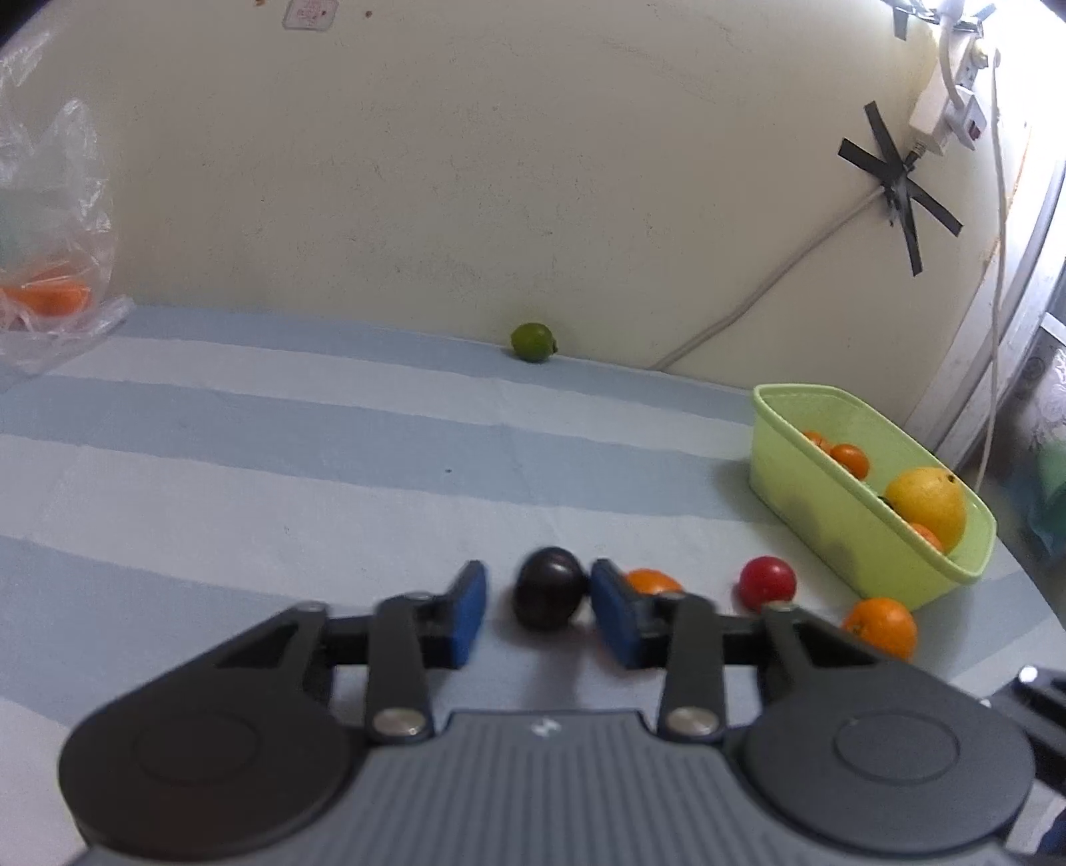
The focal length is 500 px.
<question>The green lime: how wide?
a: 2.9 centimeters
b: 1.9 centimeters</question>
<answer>a</answer>
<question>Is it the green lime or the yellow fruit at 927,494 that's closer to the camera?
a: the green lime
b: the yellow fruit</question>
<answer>b</answer>
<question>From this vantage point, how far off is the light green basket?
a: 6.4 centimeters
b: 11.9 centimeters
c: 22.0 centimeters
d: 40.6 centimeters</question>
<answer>c</answer>
